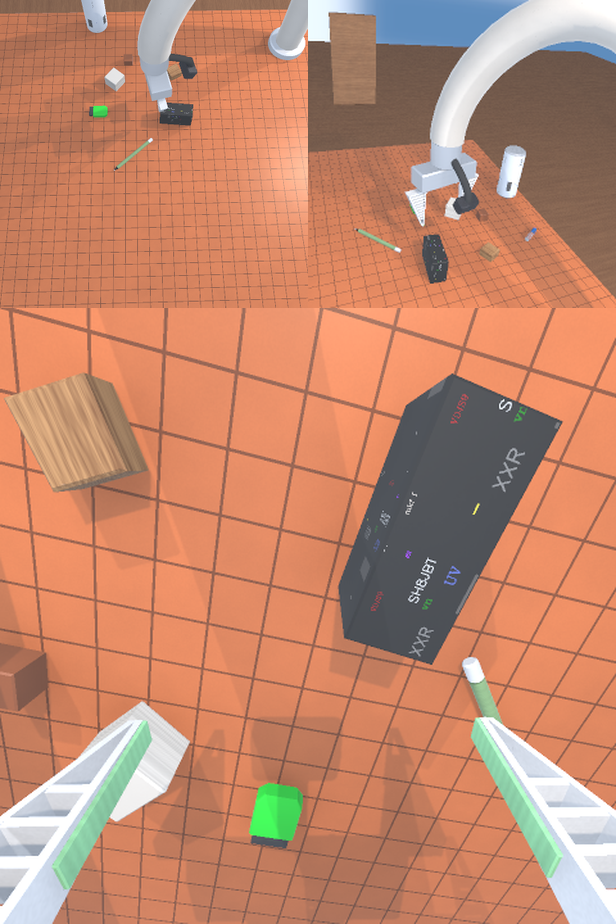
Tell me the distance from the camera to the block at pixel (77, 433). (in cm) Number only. 12.1
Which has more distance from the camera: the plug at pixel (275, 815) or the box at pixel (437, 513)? plug
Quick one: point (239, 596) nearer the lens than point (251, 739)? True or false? True
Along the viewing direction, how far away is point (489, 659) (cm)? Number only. 17.0
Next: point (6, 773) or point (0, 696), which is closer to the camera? point (0, 696)
